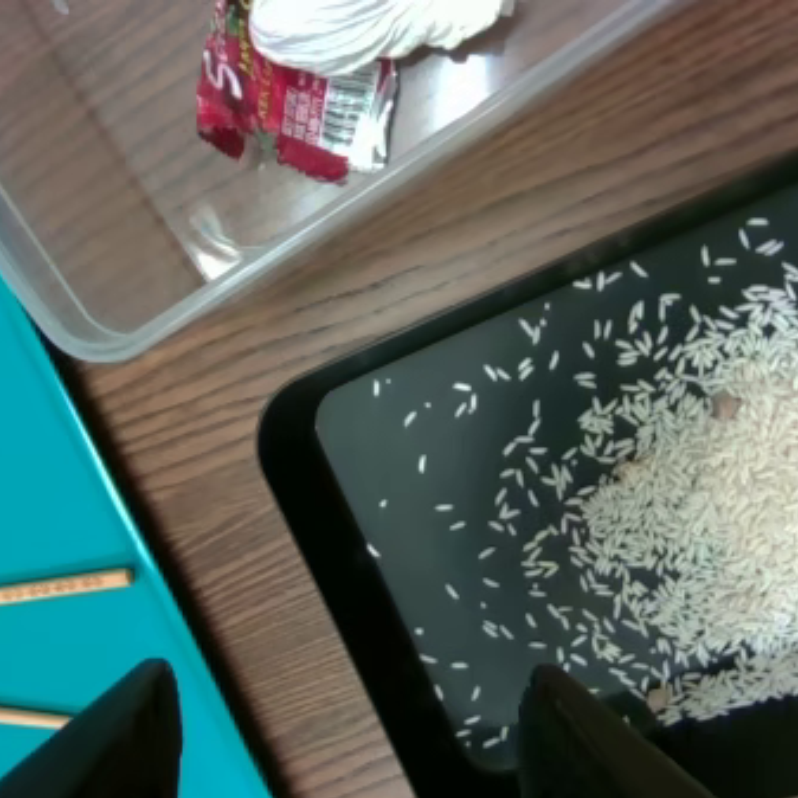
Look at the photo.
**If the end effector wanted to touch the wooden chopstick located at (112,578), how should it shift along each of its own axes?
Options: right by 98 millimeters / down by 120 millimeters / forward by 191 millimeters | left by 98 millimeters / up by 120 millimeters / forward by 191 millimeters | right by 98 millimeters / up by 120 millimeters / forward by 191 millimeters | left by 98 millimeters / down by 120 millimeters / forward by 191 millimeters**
left by 98 millimeters / down by 120 millimeters / forward by 191 millimeters

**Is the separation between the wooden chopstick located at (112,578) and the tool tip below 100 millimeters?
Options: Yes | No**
No

